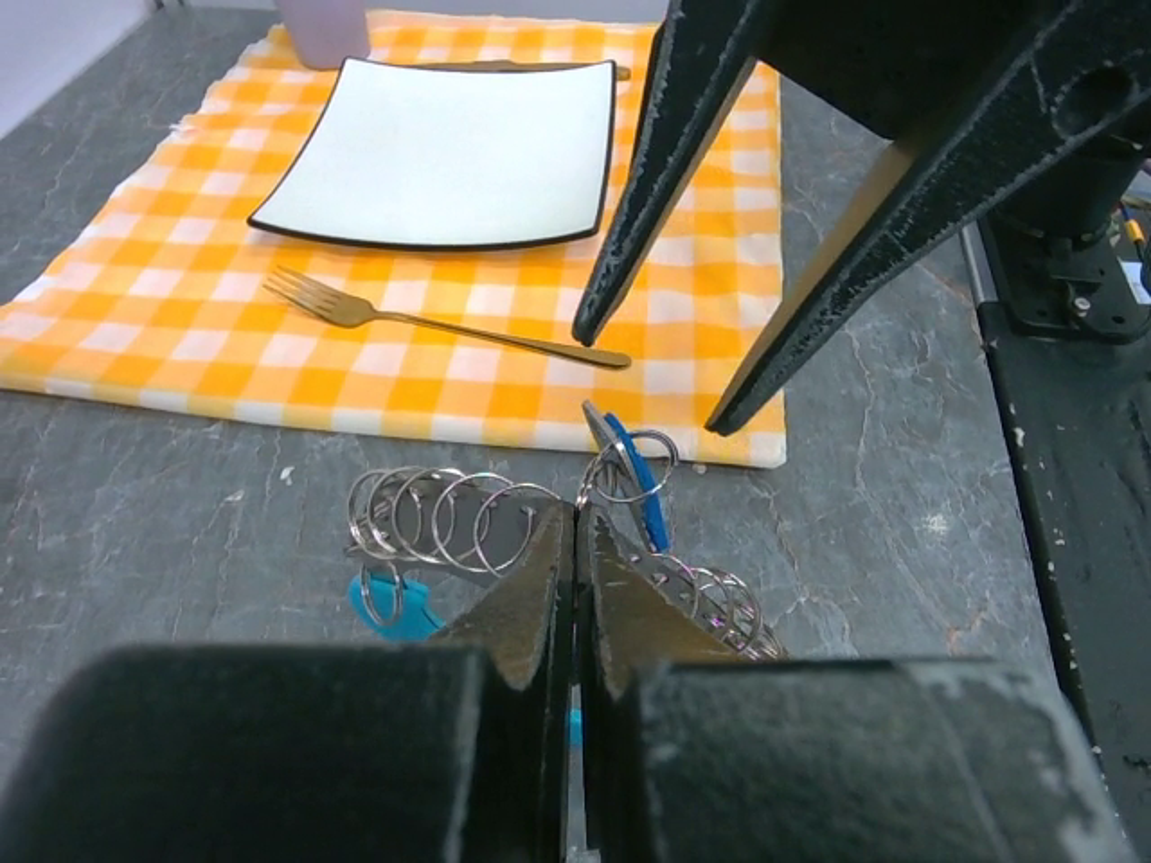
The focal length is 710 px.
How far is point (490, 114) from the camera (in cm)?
50.9
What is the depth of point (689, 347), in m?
0.38
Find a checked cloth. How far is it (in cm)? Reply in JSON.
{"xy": [108, 342], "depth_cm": 38.7}
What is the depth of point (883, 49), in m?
0.14
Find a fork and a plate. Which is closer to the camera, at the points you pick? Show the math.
Fork: at (432, 320), depth ≈ 39.8 cm
Plate: at (450, 153), depth ≈ 48.0 cm
Compare the depths: 39.8 < 48.0
Answer: fork
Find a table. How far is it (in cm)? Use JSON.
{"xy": [162, 522], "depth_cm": 32.9}
